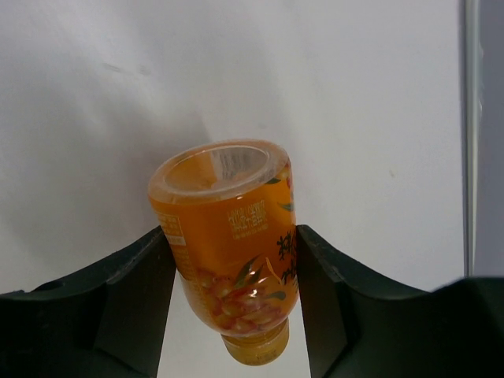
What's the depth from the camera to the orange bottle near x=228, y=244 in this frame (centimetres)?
Roughly 11.3 cm

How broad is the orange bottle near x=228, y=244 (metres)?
Roughly 0.051 m

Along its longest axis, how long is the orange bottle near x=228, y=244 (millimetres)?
Roughly 109 mm

